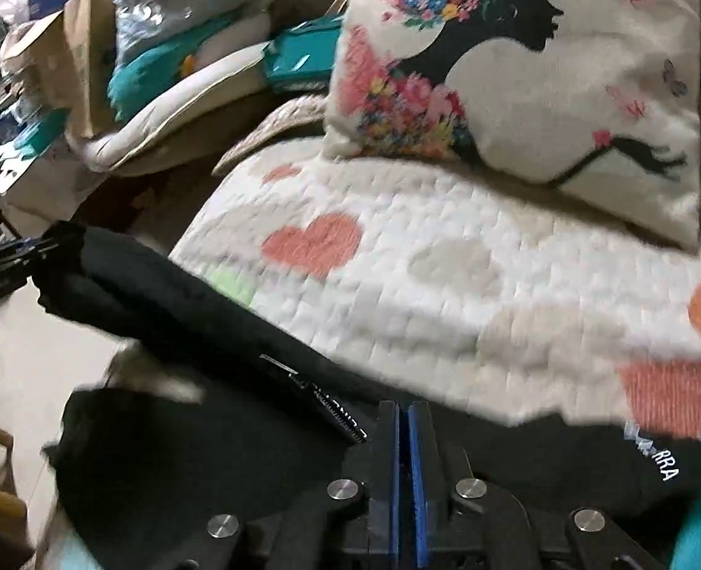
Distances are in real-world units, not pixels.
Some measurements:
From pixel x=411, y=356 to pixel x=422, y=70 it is 224 mm.
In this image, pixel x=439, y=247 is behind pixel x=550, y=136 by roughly 56 mm.
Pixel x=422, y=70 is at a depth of 272 mm.
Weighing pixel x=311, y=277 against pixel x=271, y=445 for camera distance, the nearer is pixel x=271, y=445.
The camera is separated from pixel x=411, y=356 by 249 mm.
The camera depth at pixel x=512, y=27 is 216 mm.
